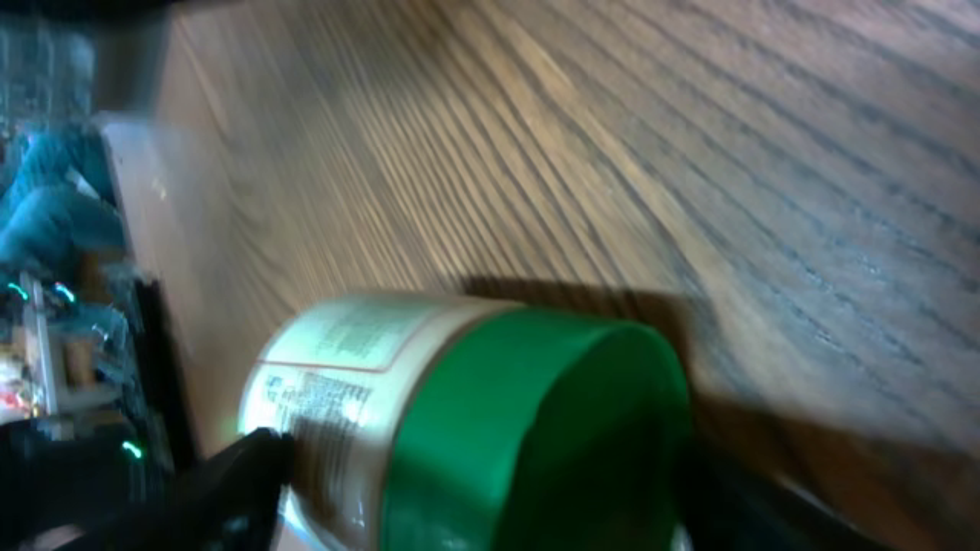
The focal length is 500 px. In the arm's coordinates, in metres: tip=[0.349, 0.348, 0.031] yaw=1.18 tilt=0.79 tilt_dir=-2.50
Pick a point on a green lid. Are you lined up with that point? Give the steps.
Green lid: at (527, 421)
Going straight down, the gripper lands at: (484, 455)
Error right in the picture ≈ 0.018 m
Error up in the picture ≈ 0.014 m
Picture right, in the arm's axes = (cos(yaw), sin(yaw)) = (cos(1.18), sin(1.18)) = (0.381, 0.925)
Picture up, in the arm's axes = (-sin(yaw), cos(yaw)) = (-0.925, 0.381)
Move = error right * picture right + error up * picture up = 0.018 * (0.381, 0.925) + 0.014 * (-0.925, 0.381) = (-0.006, 0.022) m
New position = tip + move = (0.349, 0.348) + (-0.006, 0.022) = (0.343, 0.370) m
Distance to move = sqrt((-0.006)^2 + 0.022^2) = 0.023 m
Lined up (within 0.02 m)? 0.023 >= 0.02, so no
